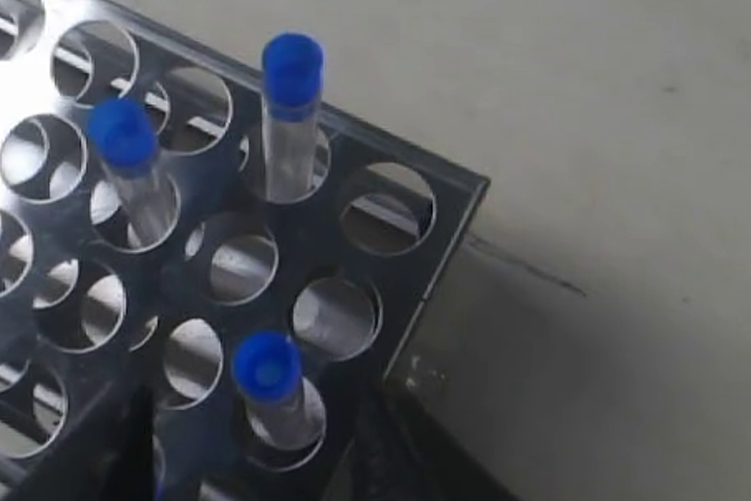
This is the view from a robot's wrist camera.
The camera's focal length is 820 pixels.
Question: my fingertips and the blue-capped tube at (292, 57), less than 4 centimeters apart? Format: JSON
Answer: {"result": false}

